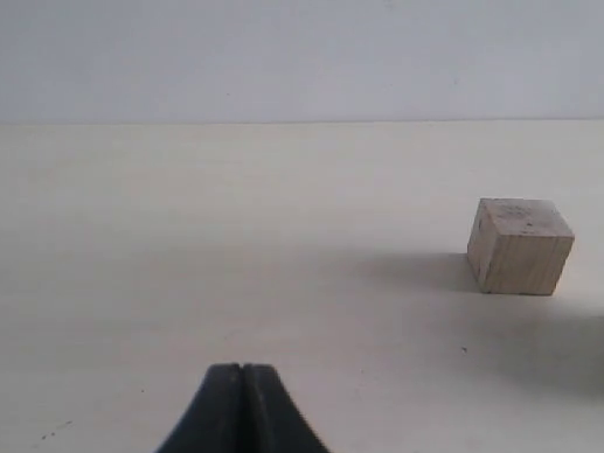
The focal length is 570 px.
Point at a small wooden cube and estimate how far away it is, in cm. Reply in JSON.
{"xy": [521, 239], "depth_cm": 38.4}
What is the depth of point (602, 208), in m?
0.51
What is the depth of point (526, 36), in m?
0.60
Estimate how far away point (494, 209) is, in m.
0.41
